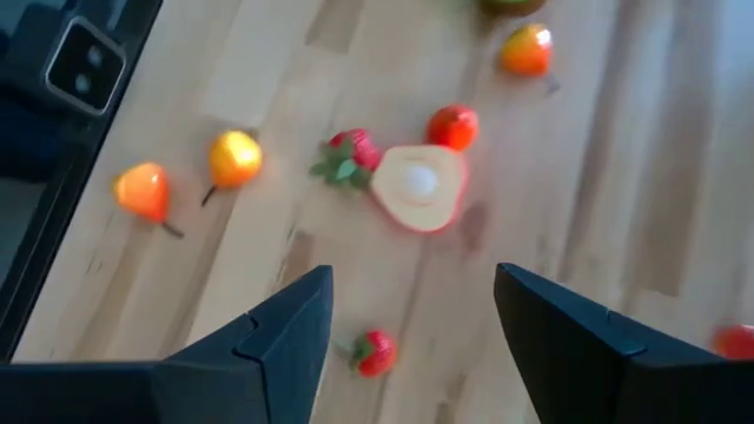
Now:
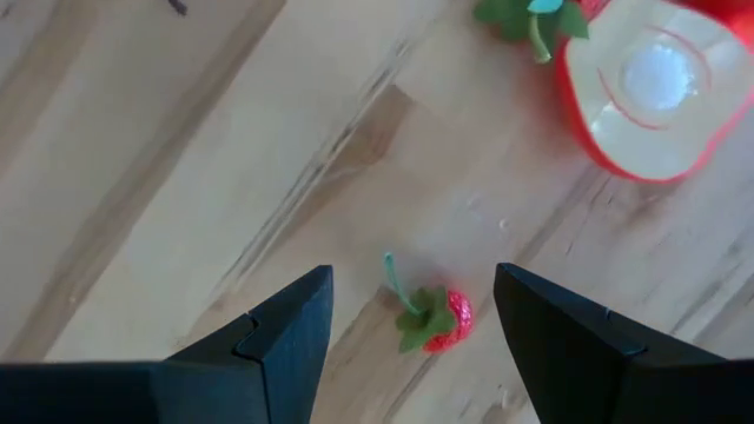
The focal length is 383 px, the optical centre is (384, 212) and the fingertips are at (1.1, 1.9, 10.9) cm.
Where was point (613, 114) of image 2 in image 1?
[405, 206]
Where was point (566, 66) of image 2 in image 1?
[373, 193]
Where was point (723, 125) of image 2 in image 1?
[461, 189]
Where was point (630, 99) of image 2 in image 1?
[410, 196]
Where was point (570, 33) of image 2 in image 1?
[370, 178]
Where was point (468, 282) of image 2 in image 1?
[386, 322]
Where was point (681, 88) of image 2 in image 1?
[433, 181]
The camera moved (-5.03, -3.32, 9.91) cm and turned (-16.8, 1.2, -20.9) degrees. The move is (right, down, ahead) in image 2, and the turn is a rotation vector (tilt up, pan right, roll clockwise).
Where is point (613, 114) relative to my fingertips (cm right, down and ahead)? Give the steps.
Match in image 1: (405, 206)
Lens distortion: small
With the camera's turn undone = (405, 206) rotated by (16.8, -1.2, 20.9) degrees = (420, 99)
Parallax in x = 420 - 613 = -193 px
Pixels from centre = 420 - 384 = 36 px
Depth = (focal length × move right - pixels from centre × move ahead) / parallax = (383 × (-5.03) - 36 × 9.91) / (-193) = (-1926.49 - 356.76) / (-193) = -2283.25 / (-193) = 11.8 cm
Right of the camera = (x - centre x) × depth / focal length = (613 - 384) × 11.8 / 383 = 7.1 cm
Down from the camera = (y - centre y) × depth / focal length = (114 - 212) × 11.8 / 383 = -3.0 cm
From the fingertips = (right, down, depth) - fingertips = (7.1, -3.0, 11.8) - (1.1, 1.9, 10.9) = (6.0, -4.9, 0.9) cm
Between the fingers? no
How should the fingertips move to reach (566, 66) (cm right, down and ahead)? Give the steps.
Match in image 1: (373, 193)
Lens distortion: small
With the camera's turn undone = (373, 193) rotated by (16.8, -1.2, 20.9) degrees = (393, 73)
Parallax in x = 393 - 566 = -173 px
Pixels from centre = 393 - 384 = 9 px
Depth = (focal length × move right - pixels from centre × move ahead) / parallax = (383 × (-5.03) - 9 × 9.91) / (-173) = (-1926.49 - 89.19) / (-173) = -2015.68 / (-173) = 11.7 cm
Right of the camera = (x - centre x) × depth / focal length = (566 - 384) × 11.7 / 383 = 5.6 cm
Down from the camera = (y - centre y) × depth / focal length = (66 - 212) × 11.7 / 383 = -4.5 cm
From the fingertips = (right, down, depth) - fingertips = (5.6, -4.5, 11.7) - (1.1, 1.9, 10.9) = (4.5, -6.4, 0.8) cm
Between the fingers? no
